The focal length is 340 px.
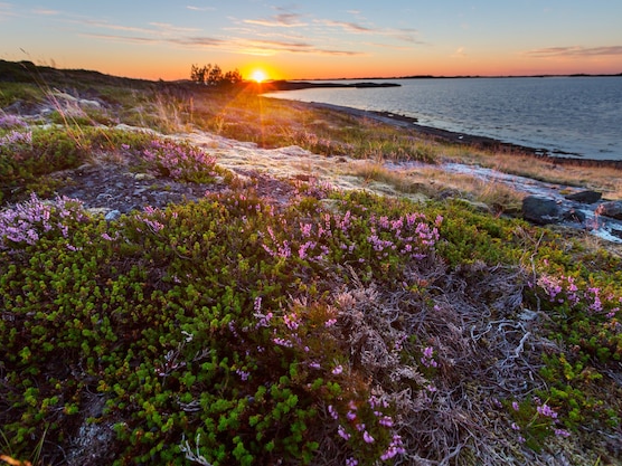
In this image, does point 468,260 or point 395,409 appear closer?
point 395,409

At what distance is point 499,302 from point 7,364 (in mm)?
5068

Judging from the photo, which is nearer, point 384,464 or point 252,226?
point 384,464

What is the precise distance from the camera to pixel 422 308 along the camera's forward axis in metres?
3.80

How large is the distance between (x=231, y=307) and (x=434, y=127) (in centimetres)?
6175

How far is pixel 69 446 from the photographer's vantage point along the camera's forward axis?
2.44 metres

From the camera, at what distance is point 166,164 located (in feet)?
22.1

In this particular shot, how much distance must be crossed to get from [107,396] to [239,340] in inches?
44.6

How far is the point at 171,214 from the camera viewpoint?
4654mm

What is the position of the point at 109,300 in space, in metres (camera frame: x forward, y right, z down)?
(3.38, -2.04, 0.68)

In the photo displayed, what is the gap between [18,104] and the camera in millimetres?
18950

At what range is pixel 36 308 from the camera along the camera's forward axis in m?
3.15

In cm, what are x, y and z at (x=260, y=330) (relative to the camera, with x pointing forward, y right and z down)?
(324, -49, 93)

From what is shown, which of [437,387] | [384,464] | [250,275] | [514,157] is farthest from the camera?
[514,157]

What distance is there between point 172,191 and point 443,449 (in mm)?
5427

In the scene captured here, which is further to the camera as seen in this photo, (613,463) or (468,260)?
(468,260)

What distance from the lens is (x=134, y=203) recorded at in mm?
5464

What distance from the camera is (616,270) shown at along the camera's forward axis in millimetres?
5420

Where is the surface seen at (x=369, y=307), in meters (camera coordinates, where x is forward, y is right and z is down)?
(3.61, 0.62, 0.79)

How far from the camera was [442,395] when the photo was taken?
3.05 metres

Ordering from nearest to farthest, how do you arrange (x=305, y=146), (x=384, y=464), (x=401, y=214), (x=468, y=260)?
(x=384, y=464)
(x=468, y=260)
(x=401, y=214)
(x=305, y=146)

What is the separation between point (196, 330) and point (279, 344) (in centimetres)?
78

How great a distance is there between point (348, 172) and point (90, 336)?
30.5 feet
